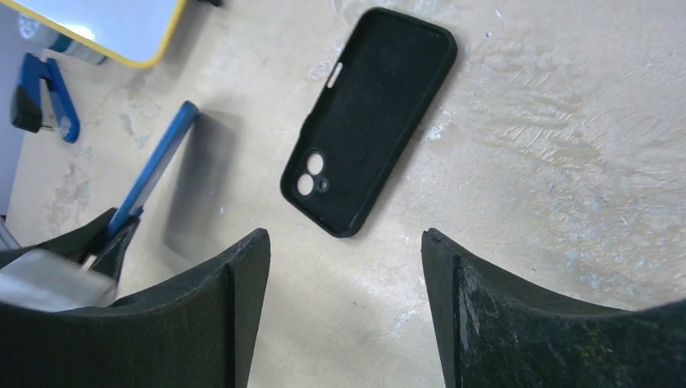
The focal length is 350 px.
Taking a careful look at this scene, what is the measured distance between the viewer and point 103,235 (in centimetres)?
26.4

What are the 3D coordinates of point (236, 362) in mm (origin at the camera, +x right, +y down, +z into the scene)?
(-34, 49, 104)

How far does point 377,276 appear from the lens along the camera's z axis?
9.37 inches

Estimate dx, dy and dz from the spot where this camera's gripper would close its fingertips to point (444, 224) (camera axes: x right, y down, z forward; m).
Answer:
(0.060, 0.000, 0.067)

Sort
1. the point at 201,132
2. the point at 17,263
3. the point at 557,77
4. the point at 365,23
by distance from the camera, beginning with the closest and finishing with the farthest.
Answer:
the point at 17,263 < the point at 557,77 < the point at 365,23 < the point at 201,132

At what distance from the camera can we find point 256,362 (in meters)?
0.29

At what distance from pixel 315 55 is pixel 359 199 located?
0.12 metres

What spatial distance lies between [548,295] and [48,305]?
175 millimetres

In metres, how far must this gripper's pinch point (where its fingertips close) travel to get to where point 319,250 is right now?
0.12

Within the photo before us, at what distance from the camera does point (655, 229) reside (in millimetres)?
166

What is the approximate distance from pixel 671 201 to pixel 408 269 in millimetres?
138

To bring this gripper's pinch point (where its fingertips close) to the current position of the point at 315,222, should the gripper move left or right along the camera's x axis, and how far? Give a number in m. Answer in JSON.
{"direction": "left", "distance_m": 0.022}

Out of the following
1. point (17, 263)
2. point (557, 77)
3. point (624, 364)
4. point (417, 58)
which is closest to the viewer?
point (624, 364)

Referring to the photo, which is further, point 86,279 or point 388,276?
point 388,276

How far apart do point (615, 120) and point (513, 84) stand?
0.178 feet

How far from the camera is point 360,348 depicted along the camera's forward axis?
24.2cm

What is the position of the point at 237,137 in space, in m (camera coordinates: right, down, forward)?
(-0.100, -0.055, 0.312)

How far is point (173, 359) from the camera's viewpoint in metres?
0.07

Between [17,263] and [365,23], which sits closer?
[17,263]

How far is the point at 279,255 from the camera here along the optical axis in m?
0.28

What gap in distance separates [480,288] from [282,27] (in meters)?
0.28

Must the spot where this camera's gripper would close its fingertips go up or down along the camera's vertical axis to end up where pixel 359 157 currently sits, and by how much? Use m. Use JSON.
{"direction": "up", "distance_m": 0.045}

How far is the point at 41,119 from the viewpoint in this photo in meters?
0.43

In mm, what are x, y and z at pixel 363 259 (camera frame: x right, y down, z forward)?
(10, 41, 243)

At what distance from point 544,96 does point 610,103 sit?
0.03 m

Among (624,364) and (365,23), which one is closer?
(624,364)

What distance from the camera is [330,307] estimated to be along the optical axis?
0.837ft
